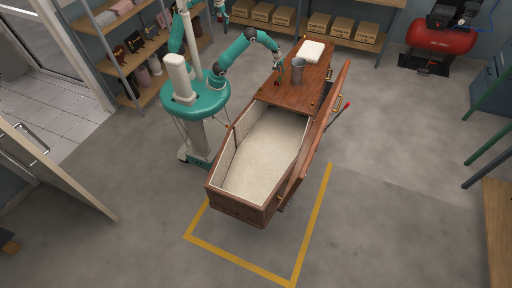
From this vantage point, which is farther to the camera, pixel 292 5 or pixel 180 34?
pixel 292 5

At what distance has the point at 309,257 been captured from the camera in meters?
2.102

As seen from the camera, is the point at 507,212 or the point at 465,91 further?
the point at 465,91

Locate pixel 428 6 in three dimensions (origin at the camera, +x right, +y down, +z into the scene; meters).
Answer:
(2.193, -1.748, 3.302)

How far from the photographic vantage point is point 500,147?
8.943ft

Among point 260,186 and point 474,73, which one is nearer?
point 260,186

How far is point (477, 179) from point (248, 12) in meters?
3.478

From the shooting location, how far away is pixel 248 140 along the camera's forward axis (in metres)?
2.150

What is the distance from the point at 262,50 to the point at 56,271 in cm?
344.2

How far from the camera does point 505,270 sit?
5.964ft

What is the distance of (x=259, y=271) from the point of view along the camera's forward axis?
6.711ft

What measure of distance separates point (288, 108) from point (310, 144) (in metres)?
0.832

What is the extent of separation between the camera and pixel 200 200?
242.0 cm

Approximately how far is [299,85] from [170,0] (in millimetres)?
2430

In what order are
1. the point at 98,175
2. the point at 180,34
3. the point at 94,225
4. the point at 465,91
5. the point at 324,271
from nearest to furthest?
1. the point at 180,34
2. the point at 324,271
3. the point at 94,225
4. the point at 98,175
5. the point at 465,91

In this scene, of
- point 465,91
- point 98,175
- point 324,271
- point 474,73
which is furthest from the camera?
point 474,73

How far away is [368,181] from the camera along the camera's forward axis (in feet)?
8.237

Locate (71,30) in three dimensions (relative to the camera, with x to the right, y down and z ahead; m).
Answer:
(-1.679, -1.033, 2.364)

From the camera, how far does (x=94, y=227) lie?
2.282m

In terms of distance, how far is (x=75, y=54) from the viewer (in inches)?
97.84

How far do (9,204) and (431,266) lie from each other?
366.4cm

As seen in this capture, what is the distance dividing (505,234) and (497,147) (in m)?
1.190

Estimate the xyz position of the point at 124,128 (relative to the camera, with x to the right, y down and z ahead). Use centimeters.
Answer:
(-150.7, -17.8, 297.6)
